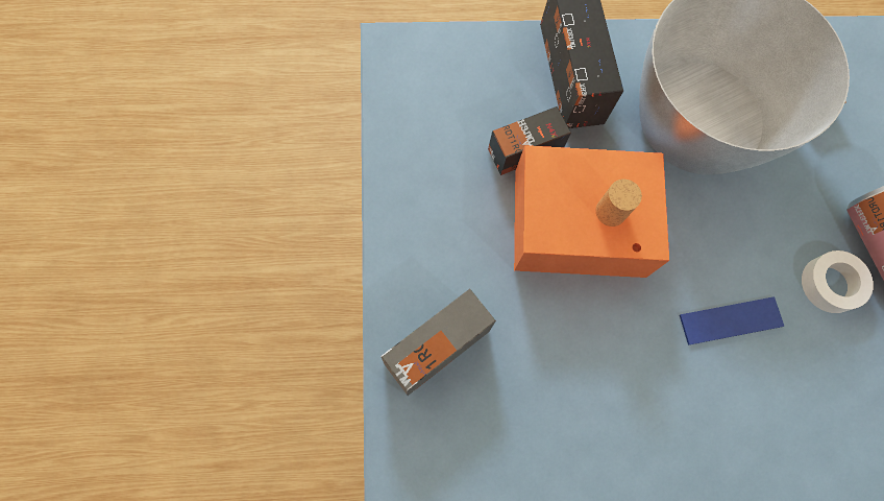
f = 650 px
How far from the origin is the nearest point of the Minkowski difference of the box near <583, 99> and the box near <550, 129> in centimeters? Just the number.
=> 1.1
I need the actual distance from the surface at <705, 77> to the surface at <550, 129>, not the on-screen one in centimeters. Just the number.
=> 19.0
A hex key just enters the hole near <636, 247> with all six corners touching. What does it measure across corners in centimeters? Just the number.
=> 0.8
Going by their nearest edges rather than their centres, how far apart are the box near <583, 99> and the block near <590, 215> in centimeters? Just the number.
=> 4.8
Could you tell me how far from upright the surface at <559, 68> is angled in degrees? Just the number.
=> 0
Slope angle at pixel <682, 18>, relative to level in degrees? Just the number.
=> 79
